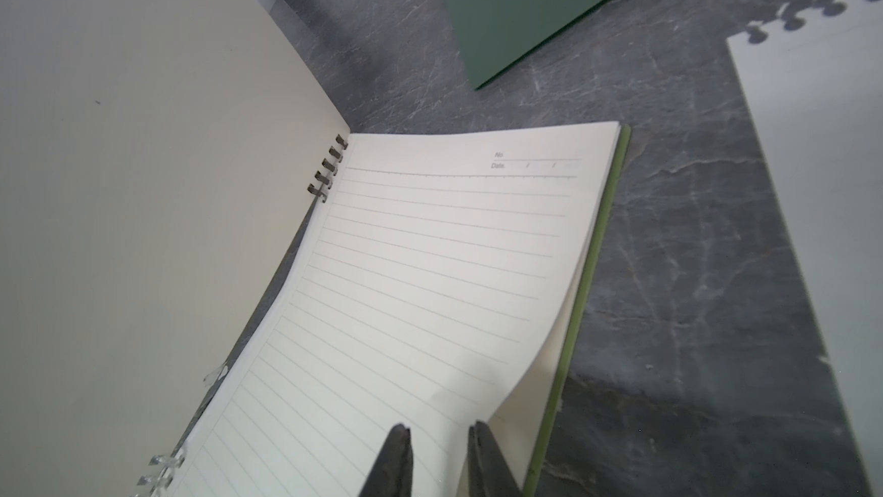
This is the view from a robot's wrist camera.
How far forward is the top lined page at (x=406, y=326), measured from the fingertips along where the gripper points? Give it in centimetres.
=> 6.2
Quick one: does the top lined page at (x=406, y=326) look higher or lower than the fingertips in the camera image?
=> higher
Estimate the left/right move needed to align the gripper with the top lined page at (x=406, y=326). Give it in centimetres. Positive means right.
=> -1.6
